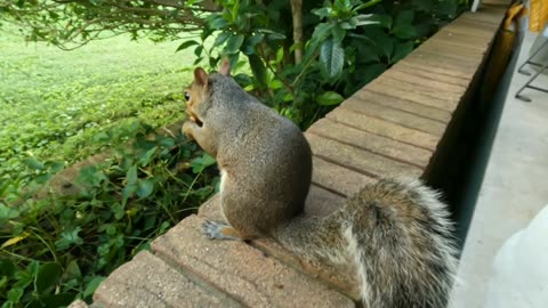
> Give the 3D distance separating the green leaf near (331, 58) and the mossy brick near (372, 142).
20.9 cm
> Which would the camera see as farther away: the green leaf near (331, 58) or the mossy brick near (372, 142)?
the green leaf
> what is distance between point (86, 253) and point (504, 144)
79.0 cm
